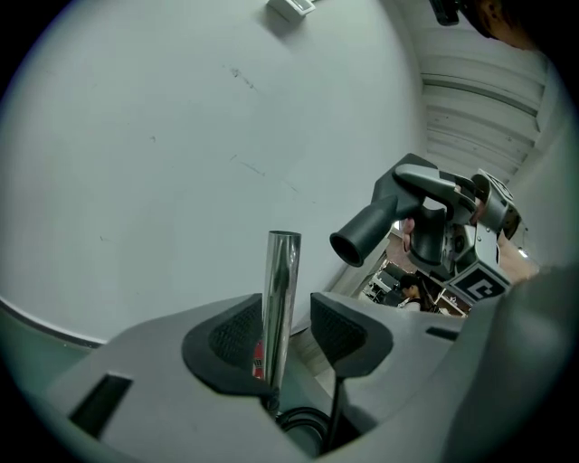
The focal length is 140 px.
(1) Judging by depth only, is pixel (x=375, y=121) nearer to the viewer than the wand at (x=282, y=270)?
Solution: no
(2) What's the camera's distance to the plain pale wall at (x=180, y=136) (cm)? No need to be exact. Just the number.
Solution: 18
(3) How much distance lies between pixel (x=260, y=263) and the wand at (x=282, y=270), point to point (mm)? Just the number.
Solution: 352
